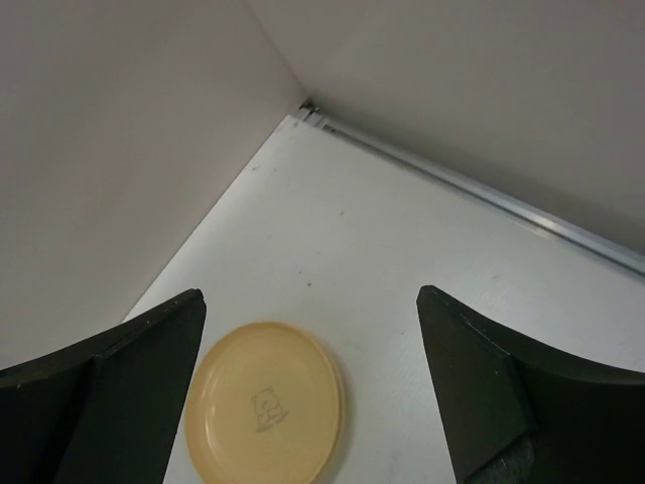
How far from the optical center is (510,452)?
7.6cm

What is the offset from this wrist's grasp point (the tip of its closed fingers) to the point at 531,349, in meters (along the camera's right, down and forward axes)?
(0.050, 0.003, -0.064)

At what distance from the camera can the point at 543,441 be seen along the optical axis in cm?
6.5

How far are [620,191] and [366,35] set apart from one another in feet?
0.986

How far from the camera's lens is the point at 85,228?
541mm

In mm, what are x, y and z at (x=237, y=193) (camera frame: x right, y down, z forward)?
(-145, -86, 663)

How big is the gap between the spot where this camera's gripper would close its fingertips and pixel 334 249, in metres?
0.390

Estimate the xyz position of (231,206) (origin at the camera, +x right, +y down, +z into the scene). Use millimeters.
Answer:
(-153, -64, 656)

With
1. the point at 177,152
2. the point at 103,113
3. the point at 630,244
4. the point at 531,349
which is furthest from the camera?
the point at 177,152

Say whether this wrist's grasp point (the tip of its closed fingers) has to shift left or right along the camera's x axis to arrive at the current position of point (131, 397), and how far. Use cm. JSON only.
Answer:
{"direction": "left", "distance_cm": 4.1}

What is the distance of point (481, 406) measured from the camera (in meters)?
0.091

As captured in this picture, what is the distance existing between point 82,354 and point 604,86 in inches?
14.28

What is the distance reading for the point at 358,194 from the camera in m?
0.560

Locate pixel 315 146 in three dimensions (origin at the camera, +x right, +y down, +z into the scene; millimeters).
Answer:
(-14, -155, 631)

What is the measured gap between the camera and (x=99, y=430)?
0.081 m

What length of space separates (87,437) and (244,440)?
17.22 inches

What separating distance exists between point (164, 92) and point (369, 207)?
314 millimetres

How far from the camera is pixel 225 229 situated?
2.099 ft

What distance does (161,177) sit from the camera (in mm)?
582

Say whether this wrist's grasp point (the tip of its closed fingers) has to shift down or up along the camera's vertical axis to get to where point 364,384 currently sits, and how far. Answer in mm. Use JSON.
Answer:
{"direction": "down", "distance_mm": 138}

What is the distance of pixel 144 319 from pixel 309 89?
1.985 feet

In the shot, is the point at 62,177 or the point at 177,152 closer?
the point at 62,177

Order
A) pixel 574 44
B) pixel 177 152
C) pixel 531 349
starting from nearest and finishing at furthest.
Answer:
pixel 531 349
pixel 574 44
pixel 177 152

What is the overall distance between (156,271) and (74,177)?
0.204 meters

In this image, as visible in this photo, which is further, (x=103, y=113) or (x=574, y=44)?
(x=103, y=113)

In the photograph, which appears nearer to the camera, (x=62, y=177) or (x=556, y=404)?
(x=556, y=404)

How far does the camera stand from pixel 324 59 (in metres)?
0.537
